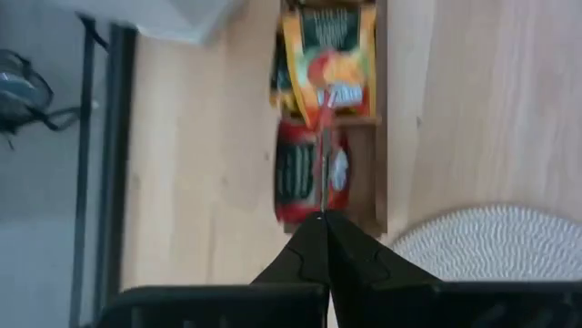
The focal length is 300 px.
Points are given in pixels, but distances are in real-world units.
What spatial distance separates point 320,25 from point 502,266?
0.232 metres

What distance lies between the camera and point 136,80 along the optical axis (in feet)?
1.090

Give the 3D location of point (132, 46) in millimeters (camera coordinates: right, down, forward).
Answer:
(-183, -137, 331)

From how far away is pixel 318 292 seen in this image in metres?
0.036

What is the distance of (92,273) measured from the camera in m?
0.346

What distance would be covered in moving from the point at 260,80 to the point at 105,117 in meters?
0.187

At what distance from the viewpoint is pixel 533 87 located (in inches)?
8.75

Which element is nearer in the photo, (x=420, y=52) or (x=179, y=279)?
(x=420, y=52)

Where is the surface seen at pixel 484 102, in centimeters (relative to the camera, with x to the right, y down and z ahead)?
(15.2, -5.2, 23.3)

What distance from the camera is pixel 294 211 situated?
0.197 m

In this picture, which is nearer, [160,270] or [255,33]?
[255,33]

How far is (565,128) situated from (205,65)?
0.316 metres

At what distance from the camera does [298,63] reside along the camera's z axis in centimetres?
21.0

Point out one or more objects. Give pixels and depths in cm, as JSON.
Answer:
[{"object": "sachet", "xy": [296, 173], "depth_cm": 20.0}]

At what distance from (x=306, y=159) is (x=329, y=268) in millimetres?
120

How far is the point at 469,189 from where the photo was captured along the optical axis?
239 millimetres

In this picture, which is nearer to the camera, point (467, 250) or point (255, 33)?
point (467, 250)

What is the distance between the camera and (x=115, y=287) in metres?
0.350
